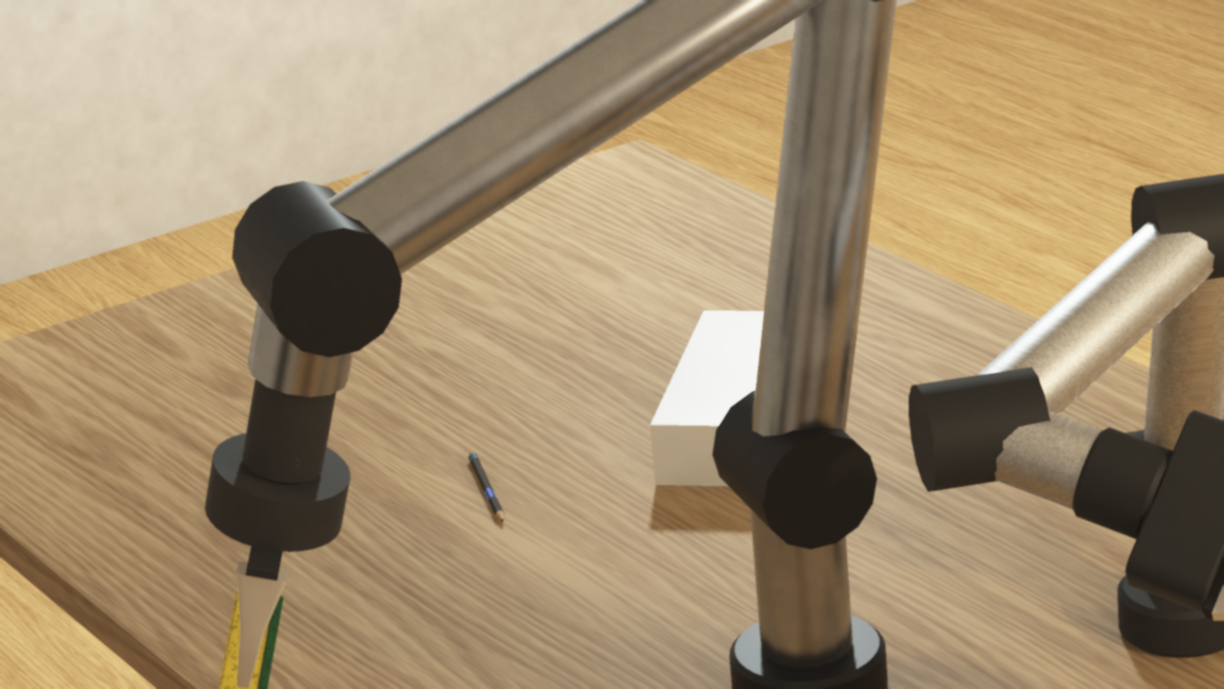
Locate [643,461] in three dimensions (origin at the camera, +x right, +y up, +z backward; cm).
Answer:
(2.4, -9.0, -267.0)

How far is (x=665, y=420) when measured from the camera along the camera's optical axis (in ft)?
8.573

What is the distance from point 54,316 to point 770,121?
1.290 meters

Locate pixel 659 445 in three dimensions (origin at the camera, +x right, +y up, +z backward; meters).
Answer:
(0.036, -0.076, -2.615)

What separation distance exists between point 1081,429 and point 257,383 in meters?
0.490

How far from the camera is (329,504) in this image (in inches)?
82.20

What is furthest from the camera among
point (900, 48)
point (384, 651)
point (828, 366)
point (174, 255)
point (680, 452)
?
point (900, 48)

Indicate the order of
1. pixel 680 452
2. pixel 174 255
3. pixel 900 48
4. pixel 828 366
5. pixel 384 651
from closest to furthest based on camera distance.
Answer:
pixel 828 366
pixel 384 651
pixel 680 452
pixel 174 255
pixel 900 48

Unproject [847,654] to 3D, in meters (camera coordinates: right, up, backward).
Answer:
(0.156, -0.205, -2.298)

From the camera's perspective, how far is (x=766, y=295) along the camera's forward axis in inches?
87.31

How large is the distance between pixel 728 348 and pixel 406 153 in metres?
0.714

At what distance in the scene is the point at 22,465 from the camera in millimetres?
2762

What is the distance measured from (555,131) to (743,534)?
0.572 meters

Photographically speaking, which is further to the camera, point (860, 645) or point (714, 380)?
point (714, 380)

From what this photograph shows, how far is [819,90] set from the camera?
84.38 inches

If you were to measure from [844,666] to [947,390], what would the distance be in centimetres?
29.9

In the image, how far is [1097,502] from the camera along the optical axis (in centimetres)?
202.7

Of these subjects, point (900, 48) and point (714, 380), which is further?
point (900, 48)

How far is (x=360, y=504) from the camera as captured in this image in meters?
2.645

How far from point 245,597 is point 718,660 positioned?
42.4cm

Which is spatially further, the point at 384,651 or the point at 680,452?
the point at 680,452

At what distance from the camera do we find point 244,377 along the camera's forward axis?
2.882 metres

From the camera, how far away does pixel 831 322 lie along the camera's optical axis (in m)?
2.195
